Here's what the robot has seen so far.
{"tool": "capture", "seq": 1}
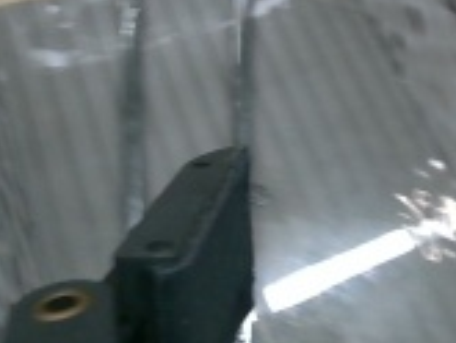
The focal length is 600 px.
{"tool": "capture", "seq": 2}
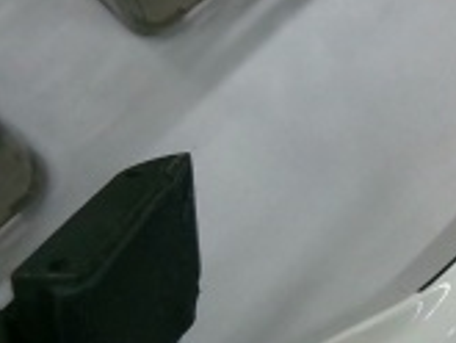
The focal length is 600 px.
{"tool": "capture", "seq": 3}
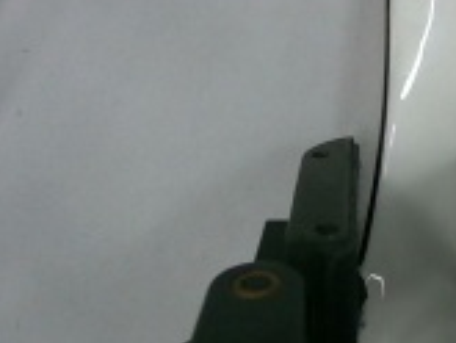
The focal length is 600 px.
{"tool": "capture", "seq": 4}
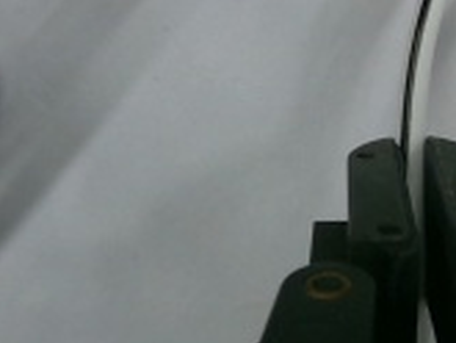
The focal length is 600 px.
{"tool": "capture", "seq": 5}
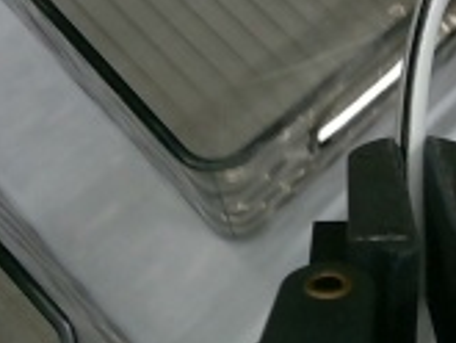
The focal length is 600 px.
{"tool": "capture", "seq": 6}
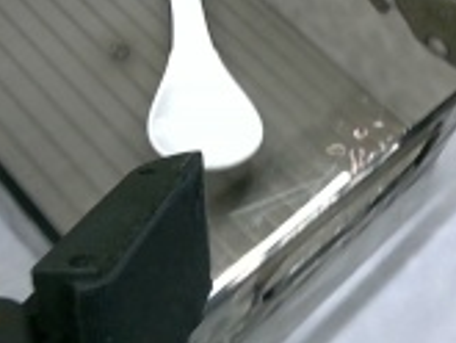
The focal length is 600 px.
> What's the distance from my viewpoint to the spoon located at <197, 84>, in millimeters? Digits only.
253
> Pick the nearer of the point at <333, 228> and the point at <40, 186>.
point at <333, 228>
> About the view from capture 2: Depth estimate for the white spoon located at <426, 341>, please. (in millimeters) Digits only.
152
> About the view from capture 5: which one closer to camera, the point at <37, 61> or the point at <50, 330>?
point at <50, 330>
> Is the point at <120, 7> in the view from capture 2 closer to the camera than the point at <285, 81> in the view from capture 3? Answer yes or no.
no
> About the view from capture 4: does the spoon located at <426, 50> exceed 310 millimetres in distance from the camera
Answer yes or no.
no
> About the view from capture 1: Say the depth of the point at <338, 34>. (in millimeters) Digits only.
251
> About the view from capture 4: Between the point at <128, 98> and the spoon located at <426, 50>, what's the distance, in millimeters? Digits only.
68
